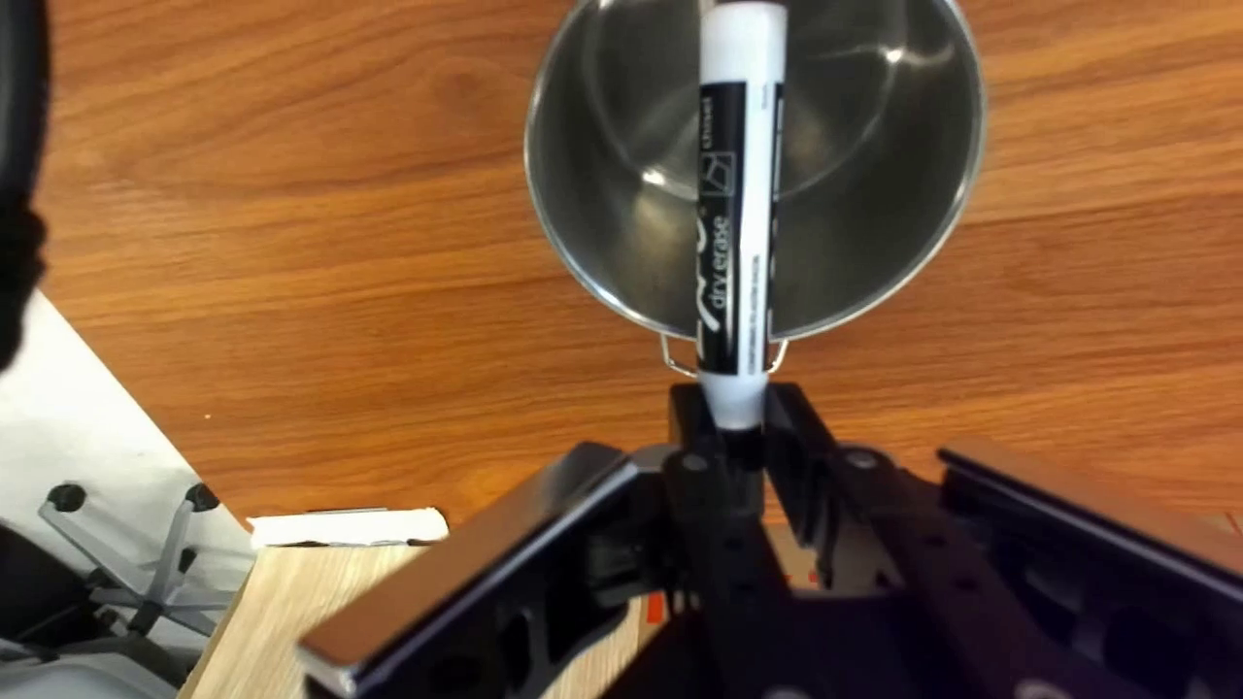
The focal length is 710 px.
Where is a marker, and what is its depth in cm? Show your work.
Location: (726, 234)
Opposite edges: (698, 213), (773, 217)
Size in pixels = sqrt((773 - 698)**2 + (217 - 213)**2) = 75 px
Real size ~ 1.5 cm
Distance = focal length * real size / size in pixels = 710 * 1.5 / 75 = 14.2 cm
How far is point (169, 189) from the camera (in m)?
0.249
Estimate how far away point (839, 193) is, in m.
0.197
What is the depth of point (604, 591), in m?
0.119
